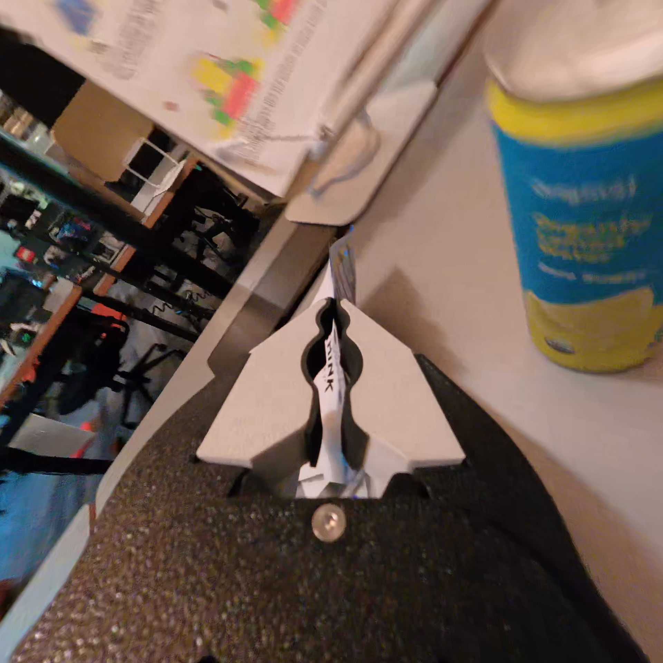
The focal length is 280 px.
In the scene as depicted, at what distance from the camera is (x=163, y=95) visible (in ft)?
0.708

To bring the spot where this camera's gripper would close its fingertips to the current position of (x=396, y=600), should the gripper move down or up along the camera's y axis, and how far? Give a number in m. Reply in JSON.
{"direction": "down", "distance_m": 0.054}

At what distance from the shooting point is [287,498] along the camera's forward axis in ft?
0.175

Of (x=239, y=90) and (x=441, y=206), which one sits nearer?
(x=239, y=90)

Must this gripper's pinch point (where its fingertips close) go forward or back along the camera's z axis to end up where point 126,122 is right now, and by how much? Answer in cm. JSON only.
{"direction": "forward", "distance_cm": 97.5}

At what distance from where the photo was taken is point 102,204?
0.490 m

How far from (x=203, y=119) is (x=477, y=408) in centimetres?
28.2

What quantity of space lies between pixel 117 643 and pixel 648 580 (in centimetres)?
19.2

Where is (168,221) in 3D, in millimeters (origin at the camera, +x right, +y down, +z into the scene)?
(-795, -537, 1355)

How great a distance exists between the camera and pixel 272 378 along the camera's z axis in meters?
0.087

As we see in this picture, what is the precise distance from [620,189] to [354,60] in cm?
27.4

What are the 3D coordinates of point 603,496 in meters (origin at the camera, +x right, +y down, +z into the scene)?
(0.132, 0.080, 0.135)

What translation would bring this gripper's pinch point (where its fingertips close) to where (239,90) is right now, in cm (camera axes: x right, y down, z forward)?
(-7.5, -18.2, 7.4)

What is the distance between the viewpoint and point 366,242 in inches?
12.32

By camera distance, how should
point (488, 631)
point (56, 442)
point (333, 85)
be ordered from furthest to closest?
point (56, 442), point (333, 85), point (488, 631)

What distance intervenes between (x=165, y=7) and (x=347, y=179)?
0.231m

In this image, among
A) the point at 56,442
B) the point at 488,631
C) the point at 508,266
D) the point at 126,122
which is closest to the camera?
the point at 488,631

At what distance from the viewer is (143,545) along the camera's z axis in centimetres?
4.9

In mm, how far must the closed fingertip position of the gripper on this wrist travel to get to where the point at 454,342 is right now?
110

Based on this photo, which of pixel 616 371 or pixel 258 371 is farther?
pixel 616 371

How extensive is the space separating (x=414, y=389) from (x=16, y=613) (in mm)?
708

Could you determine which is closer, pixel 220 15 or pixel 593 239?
pixel 593 239

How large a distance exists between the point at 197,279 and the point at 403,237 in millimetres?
519

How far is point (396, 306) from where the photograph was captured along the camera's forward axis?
0.830 ft

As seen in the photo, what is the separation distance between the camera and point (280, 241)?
16.96 inches

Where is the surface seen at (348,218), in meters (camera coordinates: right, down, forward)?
(0.022, -0.140, 0.344)

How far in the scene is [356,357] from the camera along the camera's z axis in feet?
0.324
